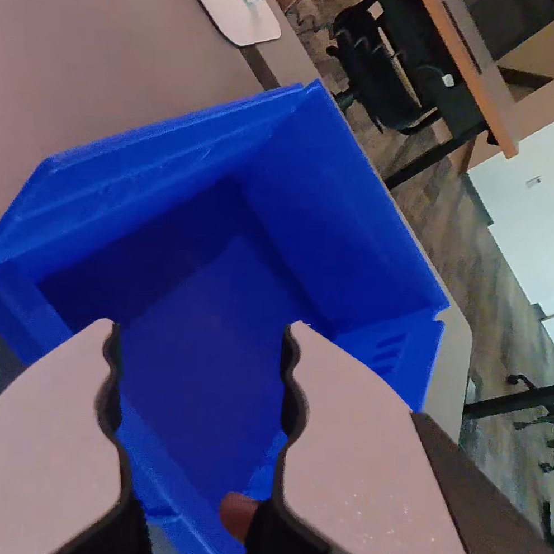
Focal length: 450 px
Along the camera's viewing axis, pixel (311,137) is 39.5 centimetres out.
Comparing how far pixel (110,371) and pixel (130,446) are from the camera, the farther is pixel (130,446).
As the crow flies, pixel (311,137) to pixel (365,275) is 12.4 centimetres.
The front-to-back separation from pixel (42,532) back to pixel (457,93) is 165.0 centimetres.
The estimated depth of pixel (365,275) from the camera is 42.3 centimetres.
